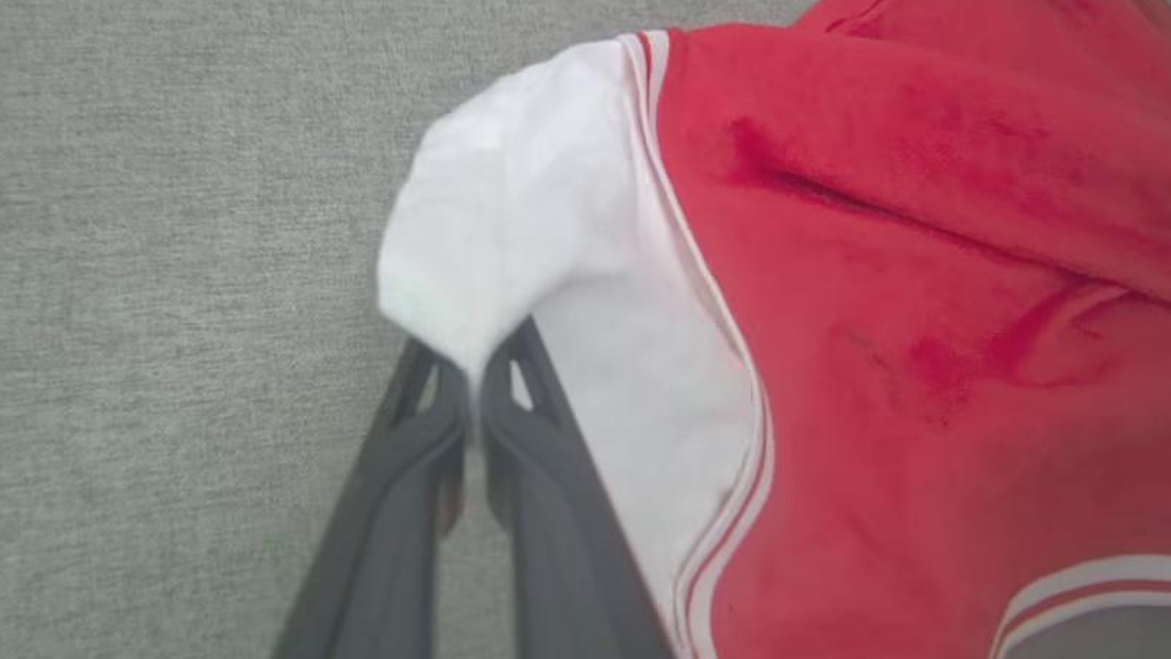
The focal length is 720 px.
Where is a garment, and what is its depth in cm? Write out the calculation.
Location: (981, 304)
Edges: (795, 24), (1057, 622)
Size in pixels = sqrt((1057 - 795)^2 + (622 - 24)^2) = 653 px
Physical size ≈ 19.0 cm
Depth = focal length * physical size / size in pixels = 720 * 19.0 / 653 = 20.9 cm
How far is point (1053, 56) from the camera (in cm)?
26.7
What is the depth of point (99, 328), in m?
0.16
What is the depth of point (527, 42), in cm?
21.4
